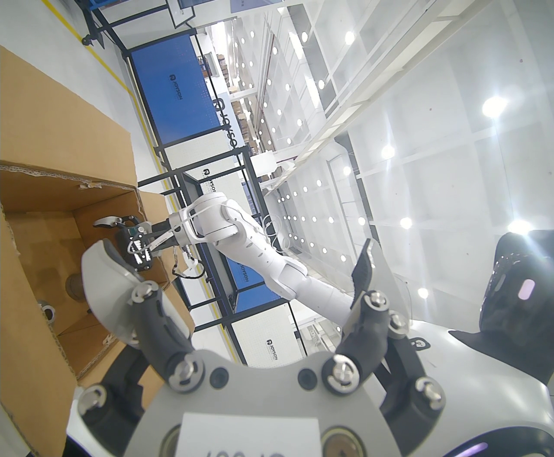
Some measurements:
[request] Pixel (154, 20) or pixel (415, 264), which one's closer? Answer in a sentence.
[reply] Of pixel (415, 264) and pixel (154, 20), nearest the camera position is pixel (154, 20).
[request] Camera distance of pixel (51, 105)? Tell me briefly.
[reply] From the lens, pixel (51, 105) is about 0.23 m away.
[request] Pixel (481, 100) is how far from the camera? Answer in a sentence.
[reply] The distance between the camera and pixel (481, 100) comes out to 2.47 m.
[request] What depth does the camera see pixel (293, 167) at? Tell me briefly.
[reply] Pixel (293, 167) is at a depth of 6.01 m.
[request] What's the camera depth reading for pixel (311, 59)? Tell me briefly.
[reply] Along the camera's viewing axis, pixel (311, 59) is 4.17 m out.
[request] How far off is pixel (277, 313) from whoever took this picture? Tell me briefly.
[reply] Pixel (277, 313) lies at roughly 3.39 m from the camera.
